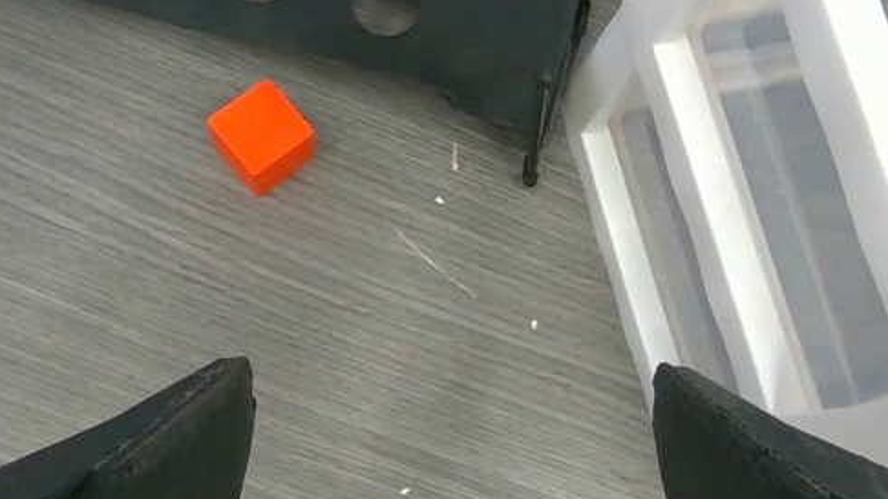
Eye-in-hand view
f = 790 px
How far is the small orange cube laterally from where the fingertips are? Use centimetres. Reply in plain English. The lateral shift required before the jaws line up with the small orange cube is 6.3cm left.
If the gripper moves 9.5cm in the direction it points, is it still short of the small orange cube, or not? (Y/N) Y
